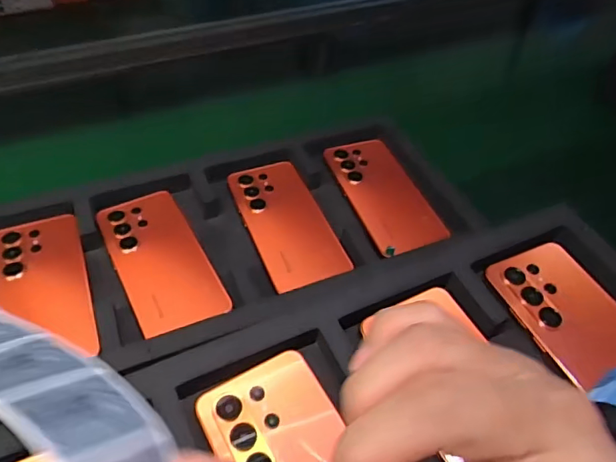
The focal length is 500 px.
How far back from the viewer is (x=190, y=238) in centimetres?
48.3

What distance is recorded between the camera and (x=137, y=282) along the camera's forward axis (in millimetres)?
448

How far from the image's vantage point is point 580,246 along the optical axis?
0.412 metres

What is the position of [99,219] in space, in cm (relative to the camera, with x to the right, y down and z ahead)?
(-20.6, -1.1, 49.4)

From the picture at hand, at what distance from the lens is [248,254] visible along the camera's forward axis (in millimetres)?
474

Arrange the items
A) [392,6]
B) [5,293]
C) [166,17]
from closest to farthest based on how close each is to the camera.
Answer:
[5,293] < [392,6] < [166,17]

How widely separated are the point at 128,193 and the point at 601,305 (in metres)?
0.451

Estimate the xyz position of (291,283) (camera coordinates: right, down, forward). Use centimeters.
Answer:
(-1.5, 4.7, 45.2)

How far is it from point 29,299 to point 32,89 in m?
0.541

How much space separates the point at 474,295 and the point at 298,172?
246mm

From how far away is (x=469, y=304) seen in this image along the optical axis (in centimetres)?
37.1

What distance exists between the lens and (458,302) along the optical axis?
0.379 metres

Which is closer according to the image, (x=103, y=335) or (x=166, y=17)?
(x=103, y=335)

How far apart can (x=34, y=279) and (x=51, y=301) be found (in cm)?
3.4

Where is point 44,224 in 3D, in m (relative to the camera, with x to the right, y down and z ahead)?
(-0.255, -0.006, 0.484)

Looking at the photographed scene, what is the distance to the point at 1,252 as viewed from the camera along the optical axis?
45.9 cm

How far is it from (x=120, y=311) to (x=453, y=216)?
1.062 ft

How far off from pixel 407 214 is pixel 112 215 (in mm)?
297

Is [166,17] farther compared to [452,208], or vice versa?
[166,17]

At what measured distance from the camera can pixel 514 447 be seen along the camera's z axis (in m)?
0.127

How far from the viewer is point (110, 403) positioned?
0.179 meters

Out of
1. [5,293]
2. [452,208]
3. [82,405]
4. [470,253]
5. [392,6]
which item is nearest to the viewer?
[82,405]

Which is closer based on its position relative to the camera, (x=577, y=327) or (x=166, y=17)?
(x=577, y=327)
